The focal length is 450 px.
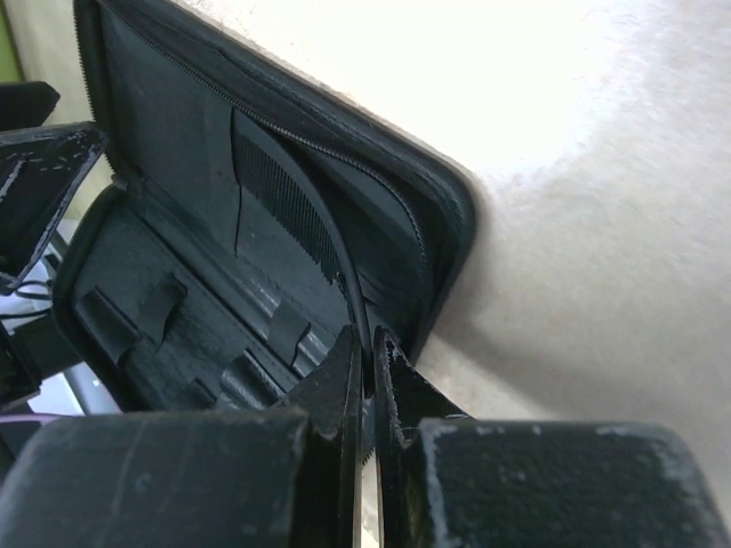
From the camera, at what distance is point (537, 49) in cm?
9.7

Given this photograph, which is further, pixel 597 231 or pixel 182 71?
pixel 182 71

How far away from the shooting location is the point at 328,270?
169mm

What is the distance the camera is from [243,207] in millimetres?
188

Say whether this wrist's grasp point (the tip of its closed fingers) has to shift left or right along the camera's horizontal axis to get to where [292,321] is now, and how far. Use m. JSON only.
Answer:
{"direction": "left", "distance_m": 0.034}

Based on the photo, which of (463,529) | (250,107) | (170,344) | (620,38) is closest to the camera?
(463,529)

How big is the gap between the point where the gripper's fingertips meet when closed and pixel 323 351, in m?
0.046

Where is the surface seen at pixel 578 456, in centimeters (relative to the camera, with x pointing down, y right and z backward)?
(1.2, 1.5, -3.2)

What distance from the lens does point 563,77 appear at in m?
0.096

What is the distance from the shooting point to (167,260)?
9.50 inches

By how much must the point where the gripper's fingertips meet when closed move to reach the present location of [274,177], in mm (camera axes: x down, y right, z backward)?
(-56, -35, -16)

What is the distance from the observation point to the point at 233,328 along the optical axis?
219mm

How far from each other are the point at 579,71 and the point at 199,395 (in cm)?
21.5

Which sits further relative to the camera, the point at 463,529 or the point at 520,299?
the point at 520,299

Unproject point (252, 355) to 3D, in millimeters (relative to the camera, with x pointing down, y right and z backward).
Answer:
(35, -58, -214)

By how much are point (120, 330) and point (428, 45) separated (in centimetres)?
23.2

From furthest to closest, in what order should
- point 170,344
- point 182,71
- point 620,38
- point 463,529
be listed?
point 170,344 → point 182,71 → point 620,38 → point 463,529

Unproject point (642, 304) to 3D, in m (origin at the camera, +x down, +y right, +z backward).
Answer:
(0.005, 0.062, -0.104)

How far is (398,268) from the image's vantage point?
0.145m

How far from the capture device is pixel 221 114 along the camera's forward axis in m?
0.171

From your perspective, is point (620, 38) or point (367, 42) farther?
point (367, 42)

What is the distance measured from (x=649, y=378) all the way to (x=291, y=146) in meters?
0.128

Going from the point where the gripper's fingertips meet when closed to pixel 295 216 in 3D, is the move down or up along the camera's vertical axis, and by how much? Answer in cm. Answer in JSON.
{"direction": "up", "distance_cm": 4.2}

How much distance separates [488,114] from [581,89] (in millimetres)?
22

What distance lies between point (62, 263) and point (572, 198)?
293 mm

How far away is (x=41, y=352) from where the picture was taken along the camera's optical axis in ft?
1.451

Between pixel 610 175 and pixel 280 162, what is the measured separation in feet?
0.349
